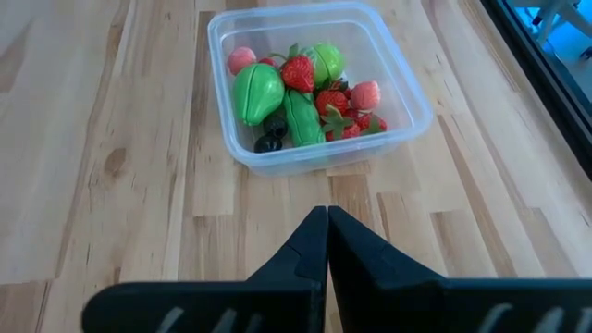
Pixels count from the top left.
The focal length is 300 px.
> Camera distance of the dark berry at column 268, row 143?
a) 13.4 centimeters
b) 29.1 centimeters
b) 29.1 centimeters
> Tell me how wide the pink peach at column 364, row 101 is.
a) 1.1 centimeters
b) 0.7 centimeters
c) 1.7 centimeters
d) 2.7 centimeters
d) 2.7 centimeters
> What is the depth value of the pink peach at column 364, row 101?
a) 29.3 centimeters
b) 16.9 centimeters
a) 29.3 centimeters
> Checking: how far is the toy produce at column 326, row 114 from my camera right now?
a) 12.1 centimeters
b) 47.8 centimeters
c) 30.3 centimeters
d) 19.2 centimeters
c) 30.3 centimeters
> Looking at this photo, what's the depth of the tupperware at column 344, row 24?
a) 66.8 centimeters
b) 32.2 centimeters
b) 32.2 centimeters
